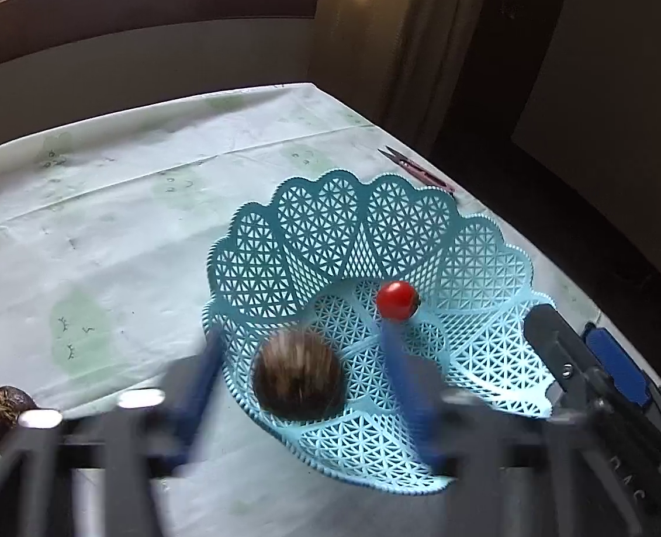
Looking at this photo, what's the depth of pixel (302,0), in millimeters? 644 millimeters
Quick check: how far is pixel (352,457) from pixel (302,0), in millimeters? 848 millimeters
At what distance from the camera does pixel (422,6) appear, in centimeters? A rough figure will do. 63 centimeters
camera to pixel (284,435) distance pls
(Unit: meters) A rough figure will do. 0.14 meters
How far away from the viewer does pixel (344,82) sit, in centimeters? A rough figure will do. 79 centimeters
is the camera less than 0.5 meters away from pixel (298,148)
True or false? true
